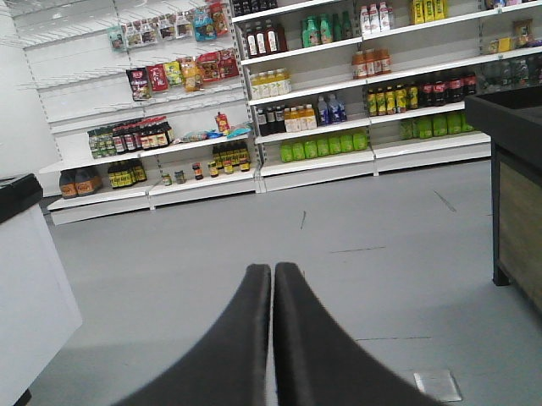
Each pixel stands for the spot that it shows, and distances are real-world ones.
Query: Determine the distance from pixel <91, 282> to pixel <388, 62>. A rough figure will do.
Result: They're about 2.51 m apart.
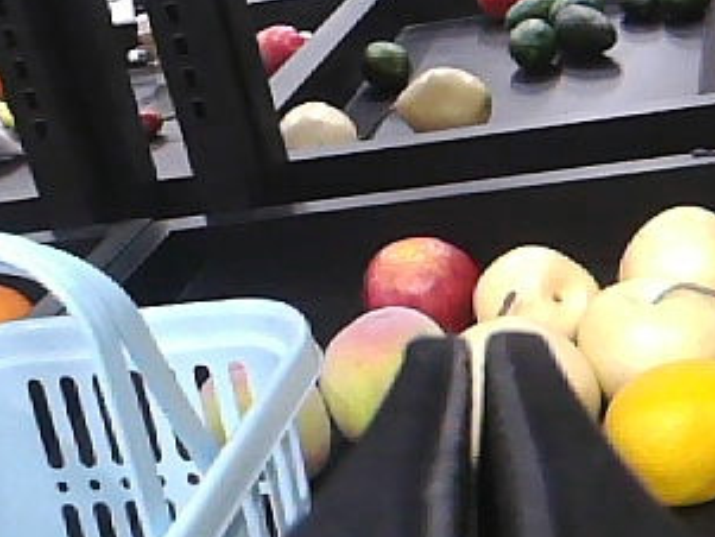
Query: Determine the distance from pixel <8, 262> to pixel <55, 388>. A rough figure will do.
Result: They're about 0.21 m apart.
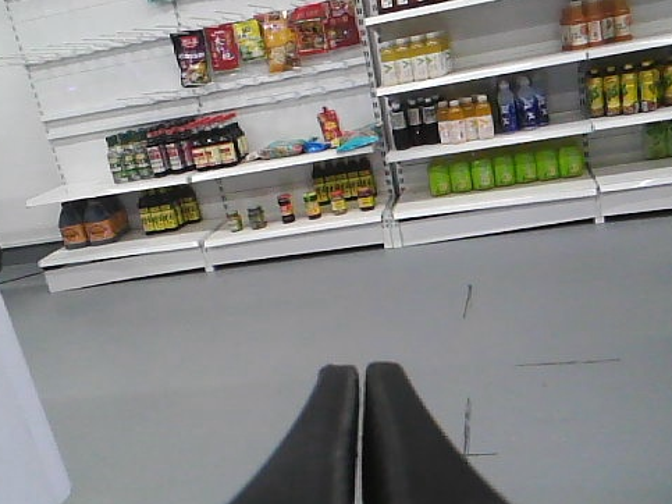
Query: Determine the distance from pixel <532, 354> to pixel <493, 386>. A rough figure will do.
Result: They're about 0.20 m apart.
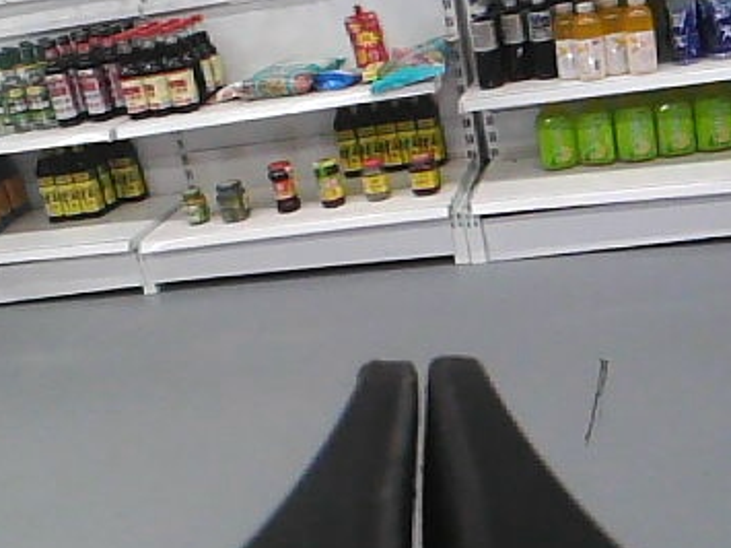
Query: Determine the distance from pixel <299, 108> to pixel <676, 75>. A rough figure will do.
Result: They're about 0.93 m apart.
